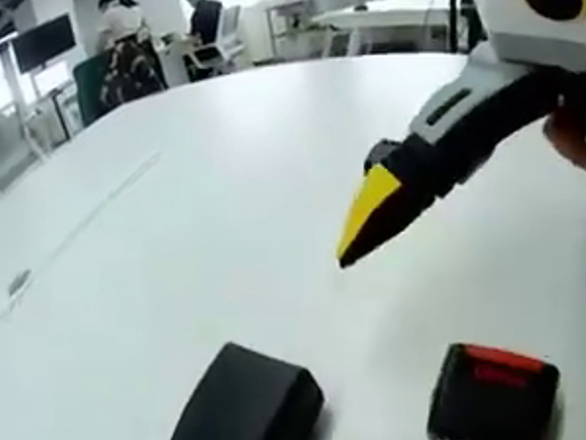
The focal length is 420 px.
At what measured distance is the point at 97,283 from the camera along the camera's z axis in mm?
325

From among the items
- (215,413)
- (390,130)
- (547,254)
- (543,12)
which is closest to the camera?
(543,12)

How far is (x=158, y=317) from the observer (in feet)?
0.88

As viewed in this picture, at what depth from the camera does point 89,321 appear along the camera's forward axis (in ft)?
0.94

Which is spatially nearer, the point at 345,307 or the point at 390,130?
the point at 345,307

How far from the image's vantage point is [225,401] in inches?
6.39

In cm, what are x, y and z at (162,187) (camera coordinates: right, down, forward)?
(-14.8, -4.2, 45.6)

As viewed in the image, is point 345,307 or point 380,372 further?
point 345,307

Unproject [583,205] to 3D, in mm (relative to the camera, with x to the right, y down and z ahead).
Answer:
(219, -23, 267)

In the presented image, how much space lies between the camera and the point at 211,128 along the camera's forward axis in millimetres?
611

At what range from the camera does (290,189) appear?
36.8 centimetres

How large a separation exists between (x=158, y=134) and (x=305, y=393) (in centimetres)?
60.5

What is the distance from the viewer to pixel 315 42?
4.04m

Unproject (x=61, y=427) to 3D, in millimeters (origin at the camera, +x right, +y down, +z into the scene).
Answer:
(-153, 112, 209)

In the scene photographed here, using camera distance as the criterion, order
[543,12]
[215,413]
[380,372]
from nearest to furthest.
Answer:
[543,12]
[215,413]
[380,372]

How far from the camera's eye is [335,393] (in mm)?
185

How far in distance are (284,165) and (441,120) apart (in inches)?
9.66

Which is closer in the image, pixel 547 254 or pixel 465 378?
pixel 465 378

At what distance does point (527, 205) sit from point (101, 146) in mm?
738

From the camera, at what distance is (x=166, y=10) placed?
4172 millimetres

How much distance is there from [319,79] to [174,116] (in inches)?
10.61

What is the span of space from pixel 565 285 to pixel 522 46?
14.4cm

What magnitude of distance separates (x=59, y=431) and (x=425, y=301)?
0.24 metres
